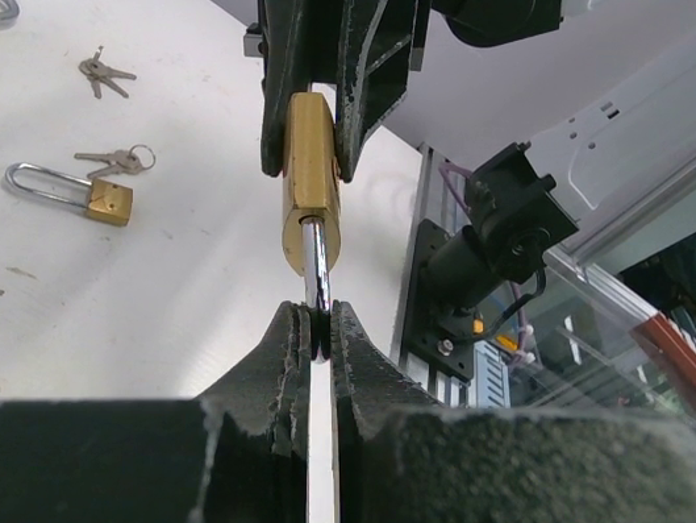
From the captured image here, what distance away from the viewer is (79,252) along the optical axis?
0.297m

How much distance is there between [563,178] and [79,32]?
42.3 centimetres

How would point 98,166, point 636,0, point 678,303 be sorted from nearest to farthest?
point 98,166 < point 636,0 < point 678,303

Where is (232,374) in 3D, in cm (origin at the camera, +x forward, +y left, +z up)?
(9.2, 2.1, -2.0)

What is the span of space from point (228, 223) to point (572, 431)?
1.225 ft

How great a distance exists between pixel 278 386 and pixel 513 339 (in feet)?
1.572

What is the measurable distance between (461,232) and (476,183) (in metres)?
0.048

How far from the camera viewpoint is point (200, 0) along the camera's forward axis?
61.5 cm

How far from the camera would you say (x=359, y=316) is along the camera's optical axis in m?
0.413

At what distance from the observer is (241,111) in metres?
0.506

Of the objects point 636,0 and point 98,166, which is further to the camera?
point 636,0

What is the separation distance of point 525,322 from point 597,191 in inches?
7.42

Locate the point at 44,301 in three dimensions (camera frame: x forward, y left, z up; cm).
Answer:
(26.6, 16.2, -2.1)

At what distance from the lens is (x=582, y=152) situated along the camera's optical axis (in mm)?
391

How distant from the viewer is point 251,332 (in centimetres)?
33.7

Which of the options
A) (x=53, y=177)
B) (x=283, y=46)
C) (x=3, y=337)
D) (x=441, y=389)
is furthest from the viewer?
(x=53, y=177)

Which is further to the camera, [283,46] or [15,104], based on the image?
[15,104]

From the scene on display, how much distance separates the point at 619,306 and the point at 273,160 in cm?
75.7

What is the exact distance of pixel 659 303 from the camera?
6.083 ft

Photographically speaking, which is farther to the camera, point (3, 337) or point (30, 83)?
point (30, 83)

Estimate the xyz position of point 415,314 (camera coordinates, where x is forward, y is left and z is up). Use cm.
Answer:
(44.6, -5.7, -4.5)

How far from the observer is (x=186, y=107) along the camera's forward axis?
455 millimetres

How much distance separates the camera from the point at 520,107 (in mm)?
698
